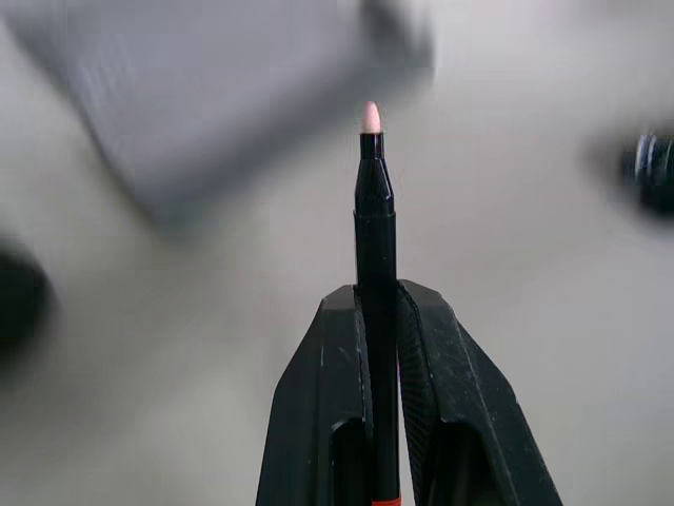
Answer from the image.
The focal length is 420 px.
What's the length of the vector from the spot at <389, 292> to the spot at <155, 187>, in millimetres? Straight line: 141 millimetres.
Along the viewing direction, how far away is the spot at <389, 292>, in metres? Somewhere near 0.094 metres.
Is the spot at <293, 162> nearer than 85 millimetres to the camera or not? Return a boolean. False
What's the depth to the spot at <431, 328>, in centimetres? The spot at <431, 328> sits about 7.2 centimetres away.
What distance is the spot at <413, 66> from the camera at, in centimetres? Somewhere near 22.0 centimetres.
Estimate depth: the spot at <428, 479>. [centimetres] 6.4 centimetres or so.
